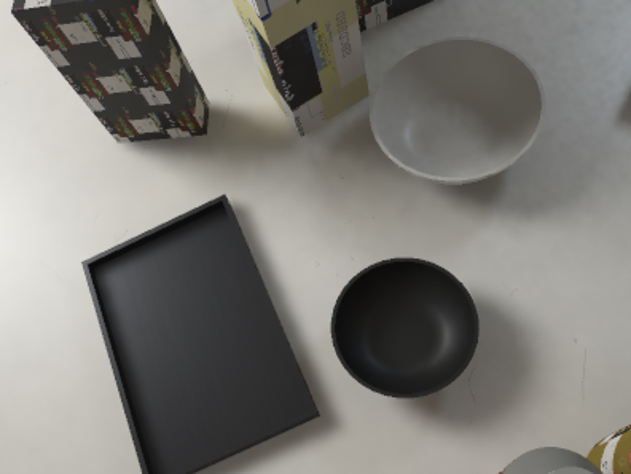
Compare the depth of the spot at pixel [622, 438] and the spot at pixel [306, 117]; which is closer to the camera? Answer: the spot at pixel [622, 438]
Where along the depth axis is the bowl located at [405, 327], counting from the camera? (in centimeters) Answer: 49.4 cm
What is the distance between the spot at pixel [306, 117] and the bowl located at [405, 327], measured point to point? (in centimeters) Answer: 20.2 cm
